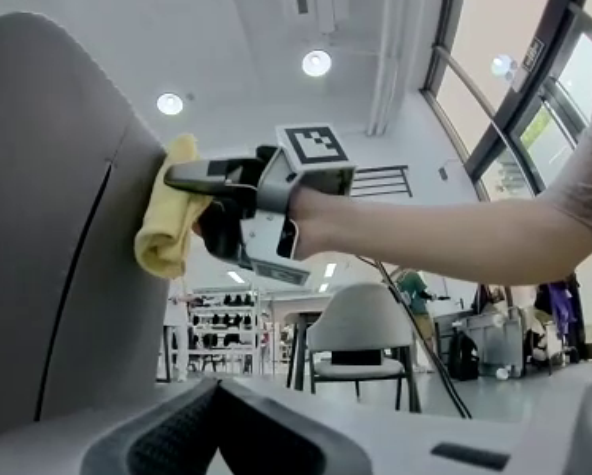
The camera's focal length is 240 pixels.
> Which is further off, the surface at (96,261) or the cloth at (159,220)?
The cloth at (159,220)
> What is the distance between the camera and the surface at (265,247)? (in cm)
21.4 cm
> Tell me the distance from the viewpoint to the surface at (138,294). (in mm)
229 mm
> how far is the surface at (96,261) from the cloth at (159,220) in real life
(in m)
0.075 m
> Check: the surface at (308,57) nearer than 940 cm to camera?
Yes
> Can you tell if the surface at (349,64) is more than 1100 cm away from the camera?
No
